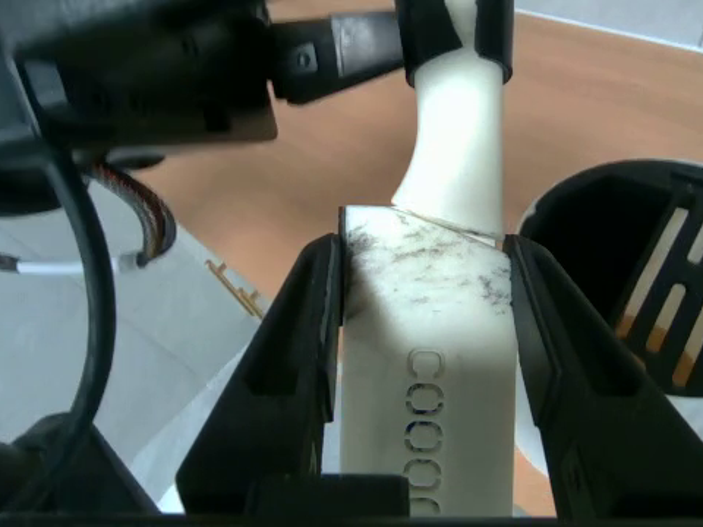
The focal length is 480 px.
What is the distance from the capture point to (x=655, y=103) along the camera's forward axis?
0.570 m

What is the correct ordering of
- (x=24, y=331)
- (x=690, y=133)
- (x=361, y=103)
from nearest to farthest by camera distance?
(x=690, y=133)
(x=361, y=103)
(x=24, y=331)

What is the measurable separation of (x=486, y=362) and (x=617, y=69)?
674 mm

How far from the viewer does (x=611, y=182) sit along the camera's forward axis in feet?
0.868

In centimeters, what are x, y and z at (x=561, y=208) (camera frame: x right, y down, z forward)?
(12.3, -3.2, 26.9)

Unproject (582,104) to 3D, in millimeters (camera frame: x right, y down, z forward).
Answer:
(305, -211, 604)

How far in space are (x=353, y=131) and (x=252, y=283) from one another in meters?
0.279

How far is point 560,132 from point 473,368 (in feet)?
1.812

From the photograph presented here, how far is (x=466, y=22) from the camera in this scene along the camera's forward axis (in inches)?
5.23

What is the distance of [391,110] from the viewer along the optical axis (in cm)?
70.3

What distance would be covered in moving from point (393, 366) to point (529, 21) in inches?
31.62

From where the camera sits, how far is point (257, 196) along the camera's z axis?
2.184 ft

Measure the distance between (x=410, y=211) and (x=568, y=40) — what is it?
28.45 inches

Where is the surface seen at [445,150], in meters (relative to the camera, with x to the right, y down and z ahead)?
(0.027, -0.032, 0.133)

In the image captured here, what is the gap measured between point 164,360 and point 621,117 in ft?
3.759

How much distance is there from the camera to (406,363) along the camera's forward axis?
0.125 m

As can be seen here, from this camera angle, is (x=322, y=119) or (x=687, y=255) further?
(x=322, y=119)

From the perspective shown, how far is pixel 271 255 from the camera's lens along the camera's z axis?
0.590 m

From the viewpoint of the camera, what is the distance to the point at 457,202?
131 mm

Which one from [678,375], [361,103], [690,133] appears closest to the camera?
[678,375]

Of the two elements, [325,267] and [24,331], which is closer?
[325,267]

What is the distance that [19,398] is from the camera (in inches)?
41.29

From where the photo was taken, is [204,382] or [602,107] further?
[204,382]
